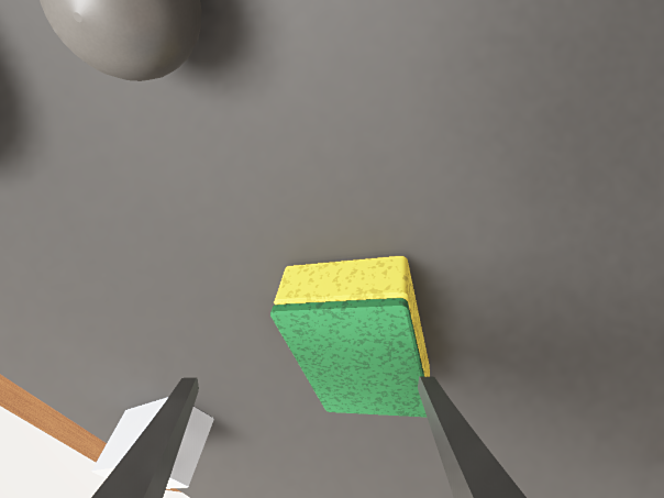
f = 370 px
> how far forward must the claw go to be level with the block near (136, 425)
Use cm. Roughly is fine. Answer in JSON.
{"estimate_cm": 12}
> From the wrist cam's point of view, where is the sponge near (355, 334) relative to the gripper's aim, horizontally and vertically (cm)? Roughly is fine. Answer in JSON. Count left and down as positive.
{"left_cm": -2, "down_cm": -2}
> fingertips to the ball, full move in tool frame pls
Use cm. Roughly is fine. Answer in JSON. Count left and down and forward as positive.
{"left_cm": 4, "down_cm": -14, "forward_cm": -3}
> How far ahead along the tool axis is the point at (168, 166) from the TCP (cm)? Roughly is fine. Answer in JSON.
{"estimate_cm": 3}
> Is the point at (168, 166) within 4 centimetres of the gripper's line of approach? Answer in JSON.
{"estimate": false}
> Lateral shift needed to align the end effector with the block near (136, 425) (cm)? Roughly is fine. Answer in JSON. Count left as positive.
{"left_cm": 16}
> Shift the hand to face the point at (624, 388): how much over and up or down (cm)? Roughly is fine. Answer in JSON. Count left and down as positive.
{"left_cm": -17, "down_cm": 3}
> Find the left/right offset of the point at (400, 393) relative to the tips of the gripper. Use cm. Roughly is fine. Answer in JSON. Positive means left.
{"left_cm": -5}
